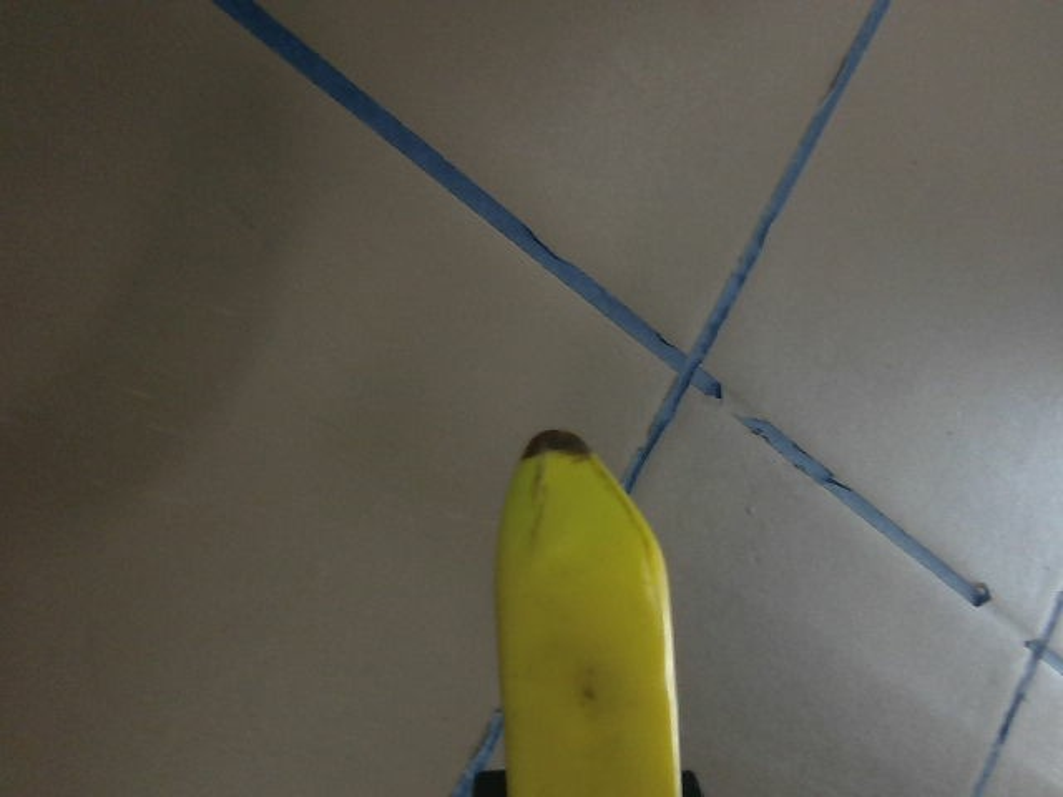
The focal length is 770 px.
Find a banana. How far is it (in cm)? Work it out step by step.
Pixel: (582, 580)
Edges: (496, 620), (670, 610)
Size in the image = sqrt((670 - 496)**2 + (620 - 610)**2) = 174 px
True size ~ 3.1 cm
Distance = focal length * true size / size in the image = 770 * 3.1 / 174 = 13.7 cm
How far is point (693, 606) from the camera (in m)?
0.413
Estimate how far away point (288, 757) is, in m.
0.323
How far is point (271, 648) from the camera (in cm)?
31.5
